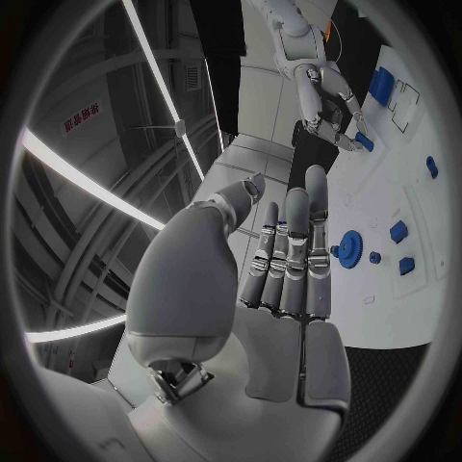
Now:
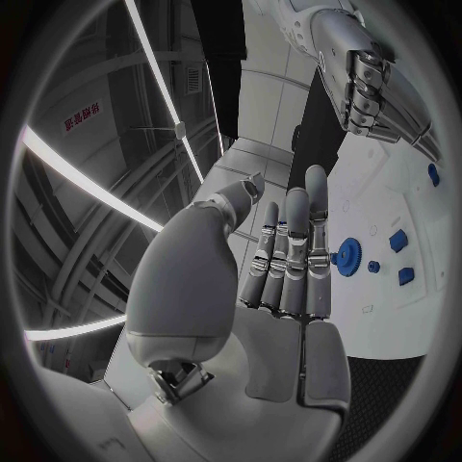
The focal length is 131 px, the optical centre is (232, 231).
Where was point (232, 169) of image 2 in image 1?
[233, 166]
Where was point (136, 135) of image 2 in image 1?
[136, 134]
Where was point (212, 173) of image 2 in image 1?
[212, 170]
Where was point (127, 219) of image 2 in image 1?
[129, 218]
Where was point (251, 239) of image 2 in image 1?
[253, 235]
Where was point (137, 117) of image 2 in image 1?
[136, 116]
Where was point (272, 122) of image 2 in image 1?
[273, 118]
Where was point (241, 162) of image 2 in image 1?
[241, 158]
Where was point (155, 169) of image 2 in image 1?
[156, 168]
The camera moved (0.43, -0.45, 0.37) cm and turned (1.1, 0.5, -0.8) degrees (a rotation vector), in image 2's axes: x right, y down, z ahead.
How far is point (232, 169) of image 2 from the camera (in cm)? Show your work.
In image 1: (233, 166)
Lens distortion: too large to triangulate
Depth ≈ 193.1 cm
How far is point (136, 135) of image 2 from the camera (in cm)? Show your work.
In image 1: (136, 134)
Lens distortion: too large to triangulate
Depth ≈ 177.5 cm
